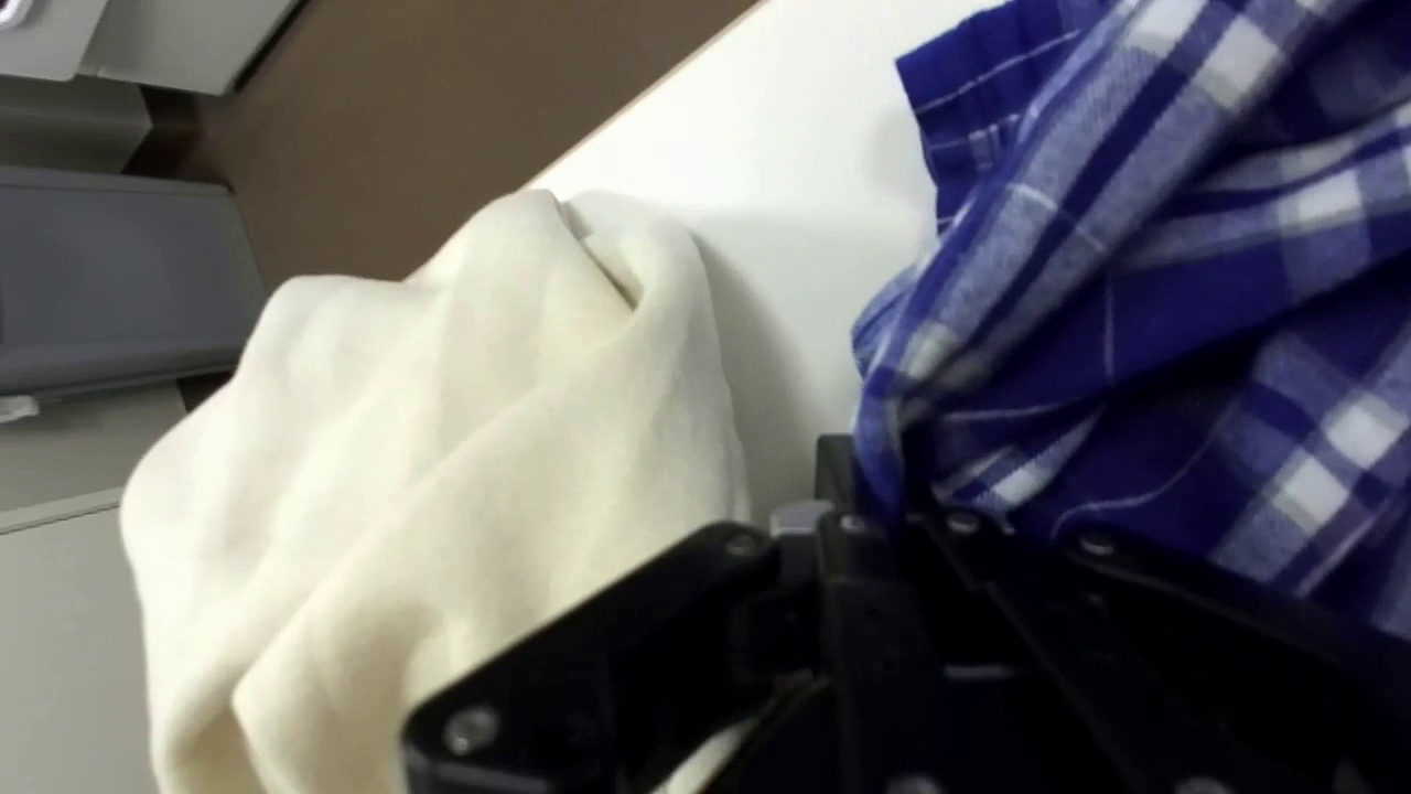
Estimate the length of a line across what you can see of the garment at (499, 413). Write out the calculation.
Physical size ≈ 21.3 cm
Edge pixels: (150, 689), (698, 257)
Apparent size = √((698 - 150)² + (689 - 257)²) = 698 px
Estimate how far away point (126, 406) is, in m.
2.399
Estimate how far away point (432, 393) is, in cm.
24.8
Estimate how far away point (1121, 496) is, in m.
0.184
